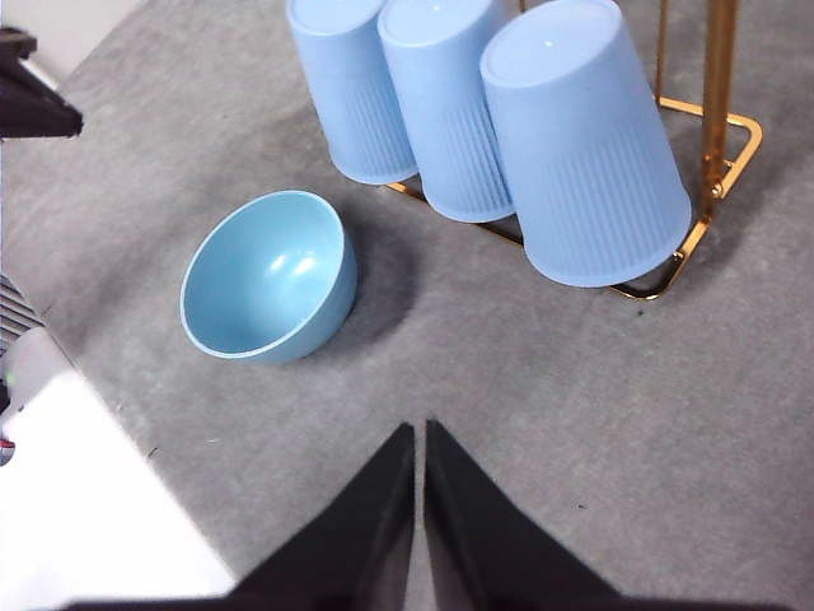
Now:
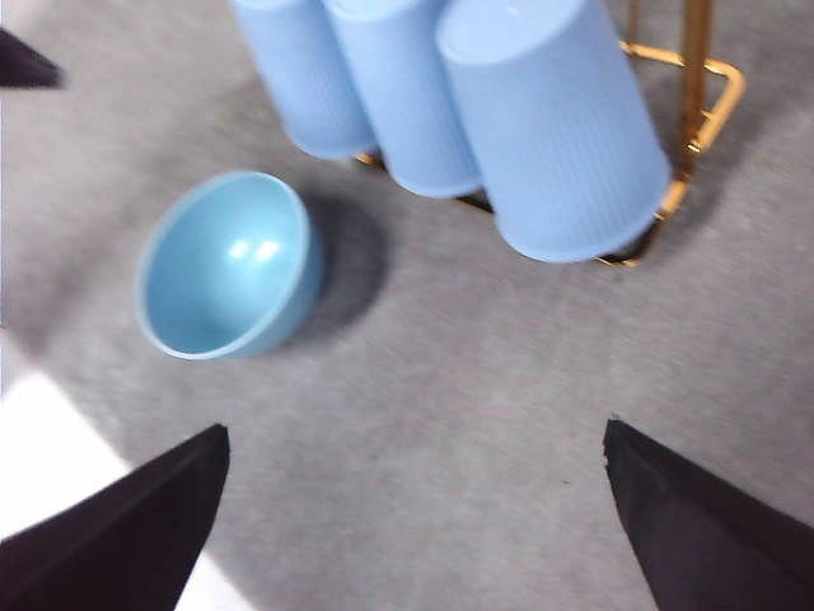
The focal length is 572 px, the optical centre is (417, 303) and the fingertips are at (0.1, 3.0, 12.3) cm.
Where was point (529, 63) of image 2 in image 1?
[562, 88]
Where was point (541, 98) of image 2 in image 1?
[572, 123]
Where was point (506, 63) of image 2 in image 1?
[542, 87]
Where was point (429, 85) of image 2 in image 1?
[469, 111]
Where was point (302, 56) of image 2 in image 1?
[351, 82]
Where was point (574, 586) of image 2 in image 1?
out of view
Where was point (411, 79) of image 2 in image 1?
[453, 104]
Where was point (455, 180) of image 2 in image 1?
[488, 206]
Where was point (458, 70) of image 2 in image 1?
[497, 94]
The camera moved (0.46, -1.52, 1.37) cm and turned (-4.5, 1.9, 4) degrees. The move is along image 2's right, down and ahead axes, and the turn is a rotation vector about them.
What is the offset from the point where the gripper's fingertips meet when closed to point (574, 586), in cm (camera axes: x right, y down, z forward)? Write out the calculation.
In image 1: out of view, so can't triangulate
Depth by eye: about 26.1 cm
Right of the camera = (x - centre x) * depth / focal length = (574 - 417) * 26.1 / 572 = 7.2 cm
Down from the camera = (y - centre y) * depth / focal length = (586 - 303) * 26.1 / 572 = 12.9 cm
Offset = (right, down, depth) - fingertips = (7.2, 12.9, 26.1) - (0.1, 3.0, 12.3) = (7.1, 9.9, 13.8) cm
Would closing now pinch that exact spot? no
